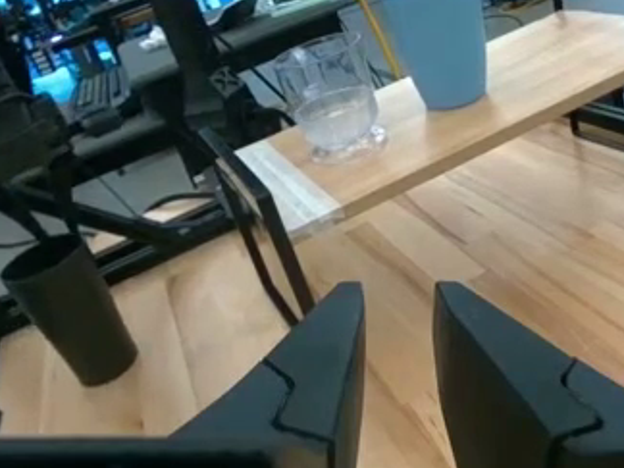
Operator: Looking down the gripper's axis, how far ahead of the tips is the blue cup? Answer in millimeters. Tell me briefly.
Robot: 401 millimeters in the pointing direction.
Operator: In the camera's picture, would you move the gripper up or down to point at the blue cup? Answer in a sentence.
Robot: It's up.
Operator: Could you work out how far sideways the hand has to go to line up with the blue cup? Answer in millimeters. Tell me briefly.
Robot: 52 millimeters to the right.
